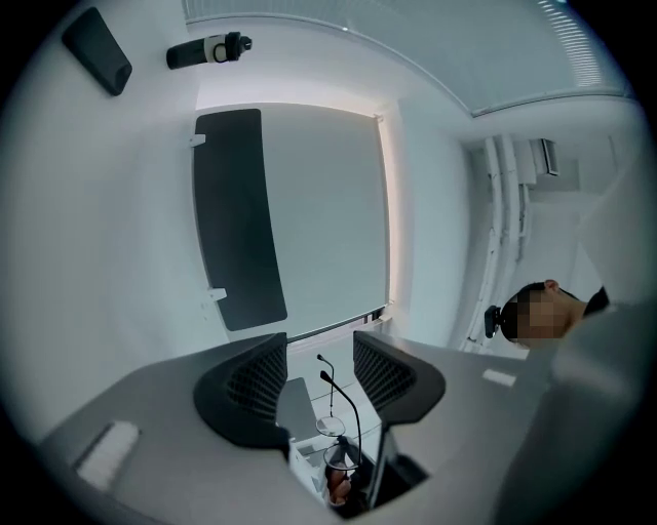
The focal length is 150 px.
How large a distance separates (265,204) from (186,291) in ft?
1.18

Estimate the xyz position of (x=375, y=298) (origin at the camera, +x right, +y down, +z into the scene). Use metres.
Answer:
(0.332, 0.261, 1.021)

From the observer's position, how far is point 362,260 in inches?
36.11

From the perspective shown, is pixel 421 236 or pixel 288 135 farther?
pixel 421 236

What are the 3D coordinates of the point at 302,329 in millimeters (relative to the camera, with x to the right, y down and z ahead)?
(-143, 398, 847)

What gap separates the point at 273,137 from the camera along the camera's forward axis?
0.60 m

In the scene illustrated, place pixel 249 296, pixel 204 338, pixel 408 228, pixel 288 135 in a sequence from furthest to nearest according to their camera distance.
1. pixel 408 228
2. pixel 288 135
3. pixel 249 296
4. pixel 204 338

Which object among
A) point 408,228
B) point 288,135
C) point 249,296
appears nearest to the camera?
point 249,296

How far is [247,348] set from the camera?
6.8 centimetres

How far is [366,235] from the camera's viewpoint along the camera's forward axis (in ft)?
2.94

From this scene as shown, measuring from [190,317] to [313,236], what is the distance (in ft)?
1.99

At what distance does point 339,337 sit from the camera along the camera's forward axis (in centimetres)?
103.6

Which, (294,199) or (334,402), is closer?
(294,199)

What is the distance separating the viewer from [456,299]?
1.32m

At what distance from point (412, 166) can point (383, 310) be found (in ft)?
3.49

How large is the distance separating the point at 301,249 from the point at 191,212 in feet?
1.61

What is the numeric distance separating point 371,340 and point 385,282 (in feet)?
3.38

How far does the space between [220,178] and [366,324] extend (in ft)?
4.11

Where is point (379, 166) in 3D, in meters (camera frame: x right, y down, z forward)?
(0.323, -0.586, 0.841)

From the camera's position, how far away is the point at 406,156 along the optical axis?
29.73 inches

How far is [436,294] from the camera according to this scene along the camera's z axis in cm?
109.5

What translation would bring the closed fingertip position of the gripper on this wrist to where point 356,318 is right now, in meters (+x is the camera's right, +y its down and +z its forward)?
(0.201, 0.350, 0.929)

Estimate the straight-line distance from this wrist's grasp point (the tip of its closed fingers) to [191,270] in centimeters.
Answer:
47.1

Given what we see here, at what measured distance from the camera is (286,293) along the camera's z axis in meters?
0.77

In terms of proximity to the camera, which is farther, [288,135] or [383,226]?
[383,226]

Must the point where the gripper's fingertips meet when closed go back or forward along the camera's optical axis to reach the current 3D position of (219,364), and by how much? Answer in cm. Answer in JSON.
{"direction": "back", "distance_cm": 5.9}

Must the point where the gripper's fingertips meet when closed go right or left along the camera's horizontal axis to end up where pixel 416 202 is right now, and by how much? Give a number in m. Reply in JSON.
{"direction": "right", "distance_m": 0.521}
